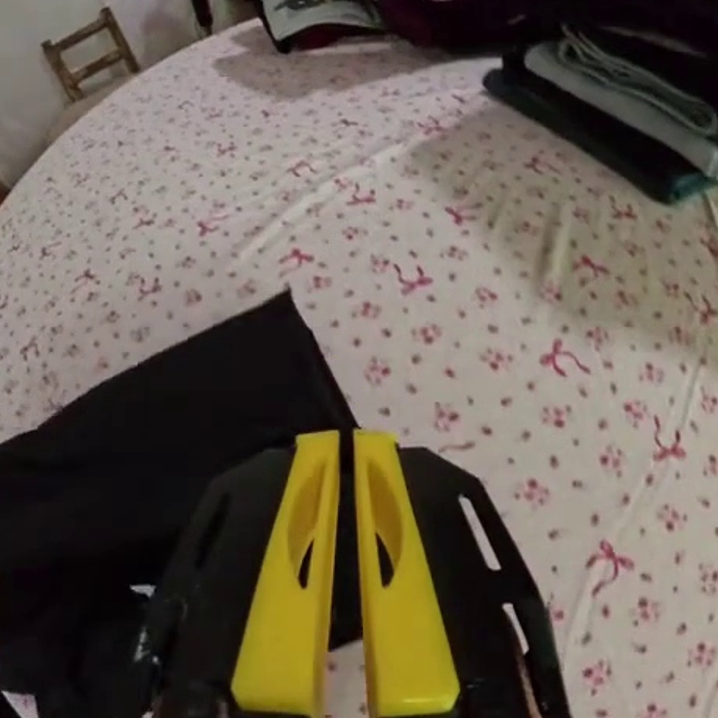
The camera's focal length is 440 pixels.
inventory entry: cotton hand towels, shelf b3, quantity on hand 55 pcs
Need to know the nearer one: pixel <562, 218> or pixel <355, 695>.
pixel <355, 695>
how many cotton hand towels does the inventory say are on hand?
the inventory lists 55 pcs of cotton hand towels on hand.
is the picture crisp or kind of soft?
a bit soft and grainy
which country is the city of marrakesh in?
morocco
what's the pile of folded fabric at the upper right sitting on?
it's sitting on the light cloth with the pink bow and flower print.
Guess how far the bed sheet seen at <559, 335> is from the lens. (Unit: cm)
27.7cm
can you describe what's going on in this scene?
a gripper with yellow fingers is over a black piece of fabric on a surface covered by a pale cloth with small pink bows and flowers. more folded fabrics are stacked toward the far side, and part of a wooden chair shows in the upper left.
